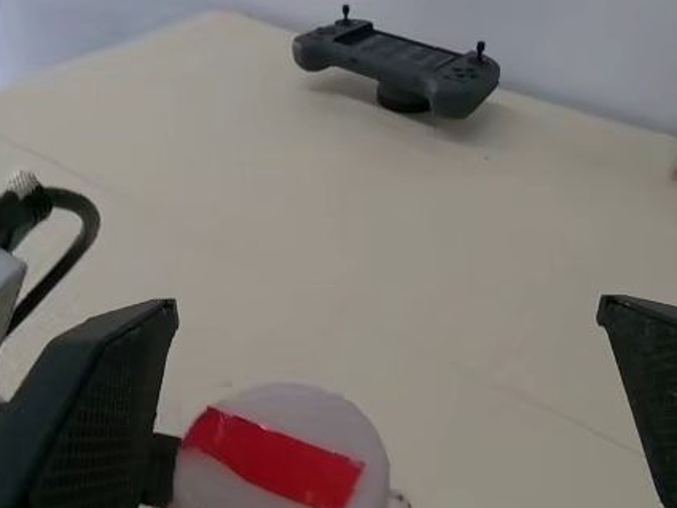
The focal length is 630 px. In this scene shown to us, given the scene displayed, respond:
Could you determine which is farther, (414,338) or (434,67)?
(434,67)

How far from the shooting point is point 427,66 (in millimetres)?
586

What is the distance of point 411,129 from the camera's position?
599 millimetres

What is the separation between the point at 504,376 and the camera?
357 millimetres

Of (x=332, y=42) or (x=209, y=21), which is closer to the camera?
(x=332, y=42)

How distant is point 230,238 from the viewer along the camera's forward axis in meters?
0.455

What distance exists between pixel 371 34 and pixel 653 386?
620 millimetres

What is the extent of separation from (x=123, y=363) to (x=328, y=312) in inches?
12.49

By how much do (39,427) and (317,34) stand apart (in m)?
0.627

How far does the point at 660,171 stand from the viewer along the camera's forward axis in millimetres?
552

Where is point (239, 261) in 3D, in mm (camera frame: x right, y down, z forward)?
(-68, 6, 433)

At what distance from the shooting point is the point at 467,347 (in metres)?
0.373

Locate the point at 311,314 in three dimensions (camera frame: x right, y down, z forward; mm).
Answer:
(-17, 38, 394)

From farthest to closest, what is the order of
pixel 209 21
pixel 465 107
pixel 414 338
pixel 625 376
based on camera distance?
pixel 209 21, pixel 465 107, pixel 414 338, pixel 625 376

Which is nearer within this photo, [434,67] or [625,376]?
[625,376]

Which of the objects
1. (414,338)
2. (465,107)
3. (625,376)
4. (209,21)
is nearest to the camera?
(625,376)

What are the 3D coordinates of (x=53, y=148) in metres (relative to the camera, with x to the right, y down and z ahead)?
(-0.255, -0.094, 0.557)

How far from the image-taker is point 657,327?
8.8 cm

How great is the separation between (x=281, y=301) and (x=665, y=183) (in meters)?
0.352

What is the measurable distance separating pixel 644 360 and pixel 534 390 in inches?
10.72

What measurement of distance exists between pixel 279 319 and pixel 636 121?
0.436 m

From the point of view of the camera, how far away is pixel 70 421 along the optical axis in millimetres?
64

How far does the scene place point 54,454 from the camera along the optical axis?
0.061 meters
